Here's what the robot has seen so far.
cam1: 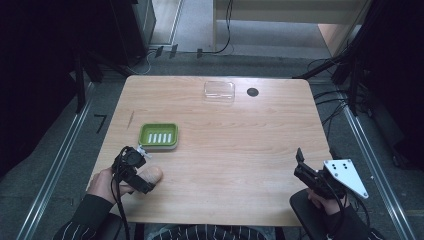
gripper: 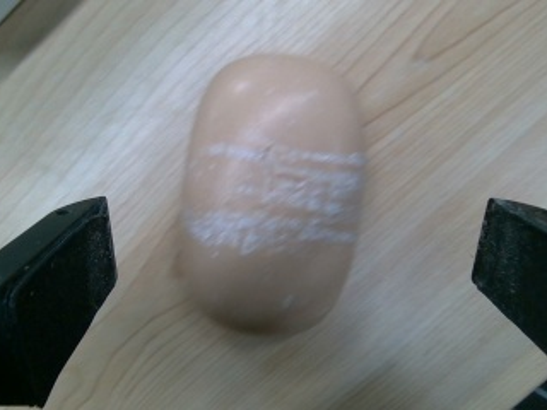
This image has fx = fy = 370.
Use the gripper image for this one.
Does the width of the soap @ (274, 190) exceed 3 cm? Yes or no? Yes.
